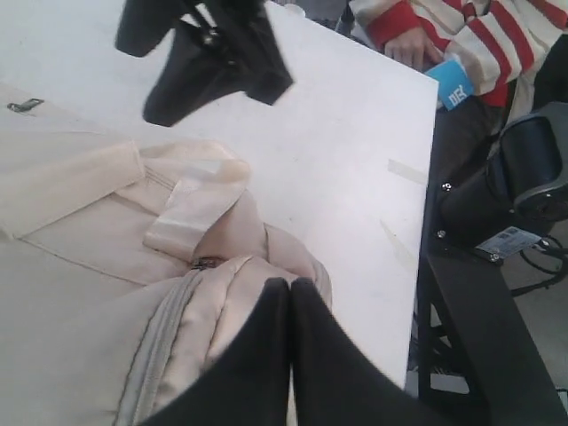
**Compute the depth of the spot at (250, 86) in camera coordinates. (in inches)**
Its depth is about 10.1 inches.

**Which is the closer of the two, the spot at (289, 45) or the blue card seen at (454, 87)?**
The spot at (289, 45) is in front.

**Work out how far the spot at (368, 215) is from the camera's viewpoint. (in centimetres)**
Roughly 48.5 centimetres from the viewpoint.

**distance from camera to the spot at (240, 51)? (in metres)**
About 0.239 metres.

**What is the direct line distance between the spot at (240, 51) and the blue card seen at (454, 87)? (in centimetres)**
roughly 67.6 centimetres

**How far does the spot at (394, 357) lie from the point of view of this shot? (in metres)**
Roughly 0.408 metres.

